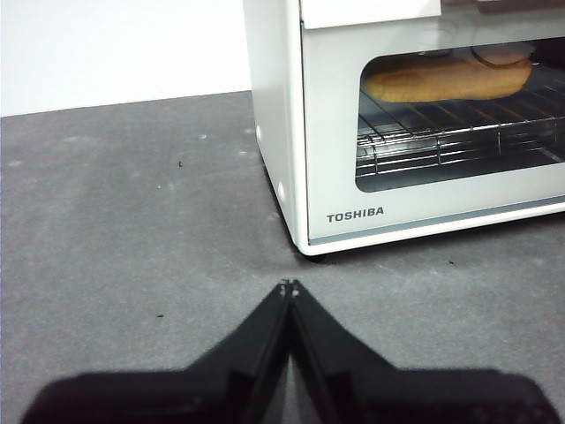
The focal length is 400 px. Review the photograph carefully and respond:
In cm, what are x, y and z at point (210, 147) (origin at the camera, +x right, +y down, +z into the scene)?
(-10.0, -8.4, 51.2)

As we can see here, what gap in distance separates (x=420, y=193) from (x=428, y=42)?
0.329ft

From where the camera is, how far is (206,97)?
685mm

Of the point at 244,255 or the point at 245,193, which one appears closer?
the point at 244,255

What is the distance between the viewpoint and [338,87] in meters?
0.227

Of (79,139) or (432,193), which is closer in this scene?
(432,193)

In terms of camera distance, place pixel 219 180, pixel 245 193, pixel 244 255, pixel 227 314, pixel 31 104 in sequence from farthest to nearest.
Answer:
pixel 31 104, pixel 219 180, pixel 245 193, pixel 244 255, pixel 227 314

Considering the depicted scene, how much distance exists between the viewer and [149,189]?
1.408 ft

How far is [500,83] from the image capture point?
0.282 meters

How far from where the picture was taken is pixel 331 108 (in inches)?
9.20

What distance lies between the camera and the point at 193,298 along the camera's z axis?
0.954ft

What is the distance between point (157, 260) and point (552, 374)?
28.0cm

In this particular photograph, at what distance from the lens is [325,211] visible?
27.3 cm

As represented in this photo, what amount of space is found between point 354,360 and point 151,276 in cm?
26.3

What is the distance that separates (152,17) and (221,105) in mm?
167

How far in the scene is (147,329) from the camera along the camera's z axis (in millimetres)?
270

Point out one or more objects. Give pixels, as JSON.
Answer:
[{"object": "corn", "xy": [450, 79]}]

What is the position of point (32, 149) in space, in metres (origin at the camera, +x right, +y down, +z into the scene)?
(-0.342, -0.084, 0.536)
